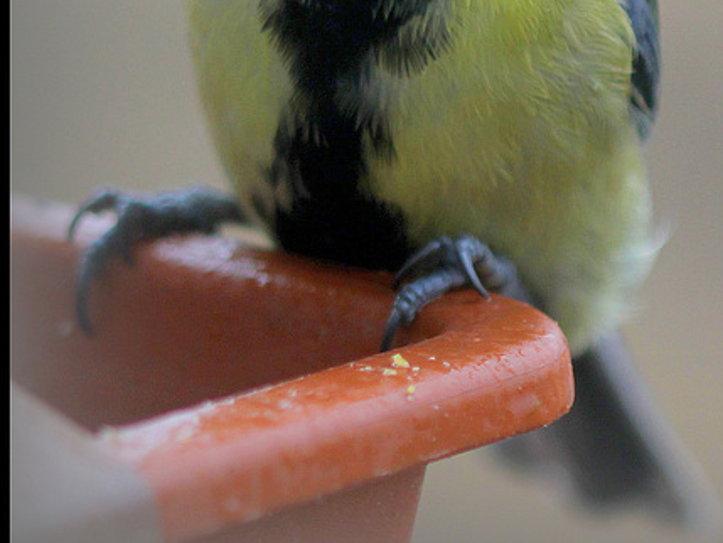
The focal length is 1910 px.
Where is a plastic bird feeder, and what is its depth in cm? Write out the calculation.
Position in the image: (245, 405)
Opposite edges: (12, 410), (568, 400)
Span in pixels = sqrt((568 - 12)^2 + (410 - 400)^2) = 556 px
Real span: about 6.3 cm
Depth = focal length * real span / span in pixels = 1910 * 6.3 / 556 = 21.6 cm
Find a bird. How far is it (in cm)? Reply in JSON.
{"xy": [442, 32], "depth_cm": 25.7}
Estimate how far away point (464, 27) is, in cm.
25.7
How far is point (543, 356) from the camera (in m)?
0.23
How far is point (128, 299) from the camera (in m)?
0.27
